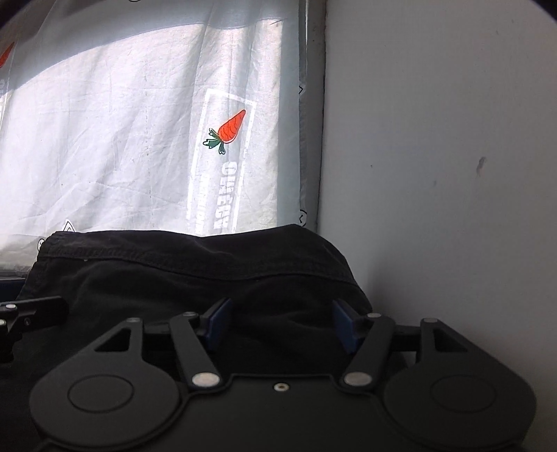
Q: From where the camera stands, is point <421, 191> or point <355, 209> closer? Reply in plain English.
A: Point <421, 191> is closer.
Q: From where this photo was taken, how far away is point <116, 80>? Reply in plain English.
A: 0.235 meters, roughly.
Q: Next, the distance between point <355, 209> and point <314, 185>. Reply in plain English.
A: About 0.113 meters apart.
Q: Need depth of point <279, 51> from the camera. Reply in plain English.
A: Somewhere near 0.251 meters.
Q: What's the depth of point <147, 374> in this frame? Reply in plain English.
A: Roughly 0.053 meters from the viewpoint.
